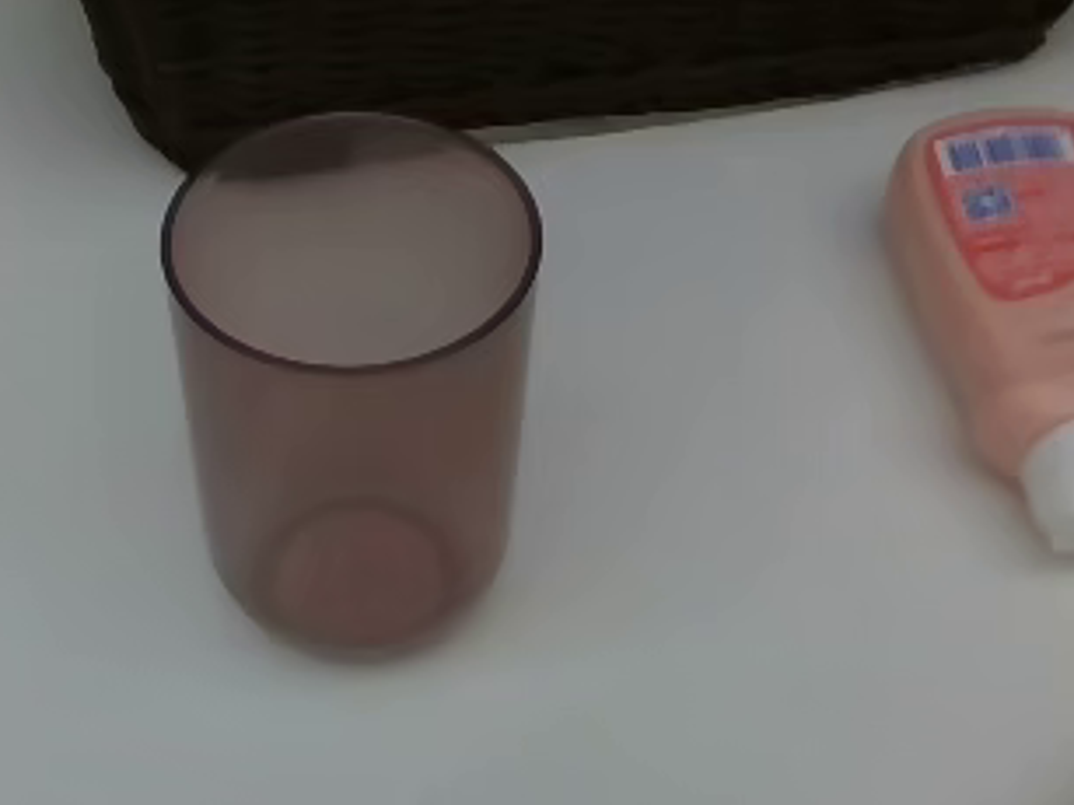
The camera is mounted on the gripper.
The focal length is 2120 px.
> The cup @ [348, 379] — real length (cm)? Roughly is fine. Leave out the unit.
11
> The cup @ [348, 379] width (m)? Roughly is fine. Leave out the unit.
0.06
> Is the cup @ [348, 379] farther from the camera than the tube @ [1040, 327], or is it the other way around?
tube
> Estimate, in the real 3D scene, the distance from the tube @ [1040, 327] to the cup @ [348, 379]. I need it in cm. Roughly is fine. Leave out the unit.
17
